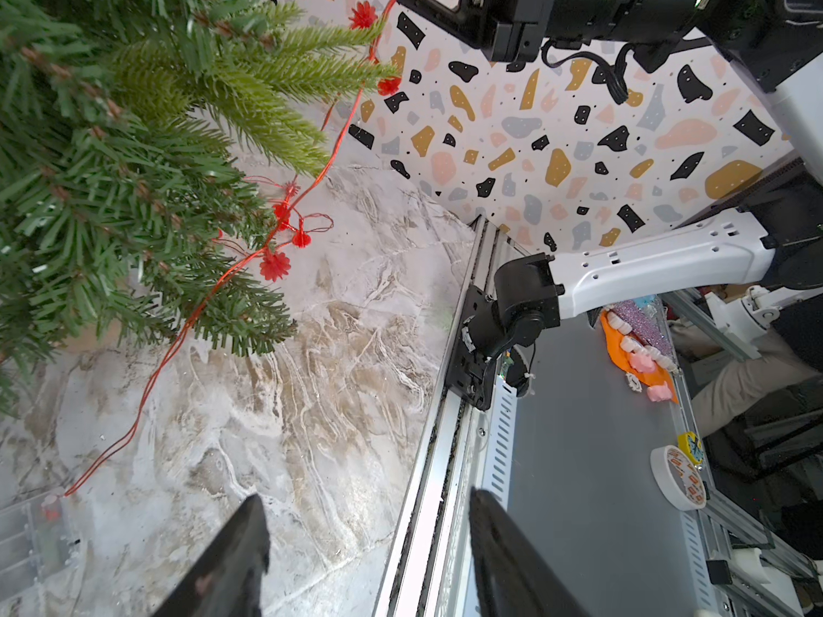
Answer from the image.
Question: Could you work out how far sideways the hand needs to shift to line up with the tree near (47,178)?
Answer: Roughly 13.2 centimeters left for the tree near (47,178).

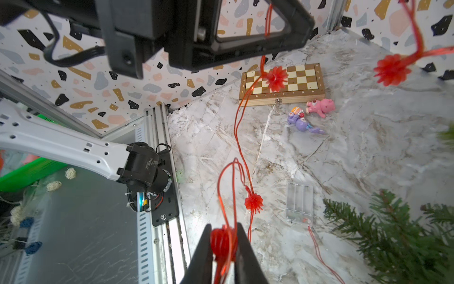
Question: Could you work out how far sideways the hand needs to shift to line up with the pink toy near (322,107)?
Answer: Roughly 25.6 centimeters right for the pink toy near (322,107).

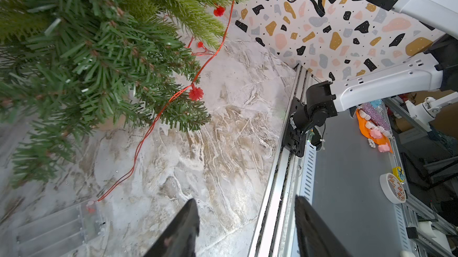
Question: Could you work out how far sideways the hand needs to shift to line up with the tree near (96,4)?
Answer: Roughly 9.6 centimeters left for the tree near (96,4).

